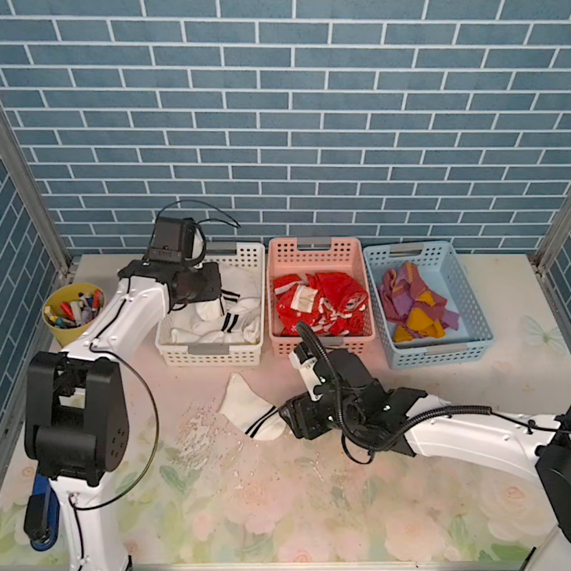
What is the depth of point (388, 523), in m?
0.848
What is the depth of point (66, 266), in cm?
125.4
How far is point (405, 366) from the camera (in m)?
1.020
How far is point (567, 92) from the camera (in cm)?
94.8
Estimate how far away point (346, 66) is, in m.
0.902
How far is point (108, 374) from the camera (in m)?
0.523
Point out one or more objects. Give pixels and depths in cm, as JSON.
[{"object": "purple striped sock front", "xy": [416, 312], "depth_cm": 105.0}, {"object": "blue plastic basket", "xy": [436, 263], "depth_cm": 119.7}]
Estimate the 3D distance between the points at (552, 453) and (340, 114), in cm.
72.3
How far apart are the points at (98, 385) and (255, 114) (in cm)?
65.8
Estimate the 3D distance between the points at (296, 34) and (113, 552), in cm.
83.4
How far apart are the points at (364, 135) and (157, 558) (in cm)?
85.5
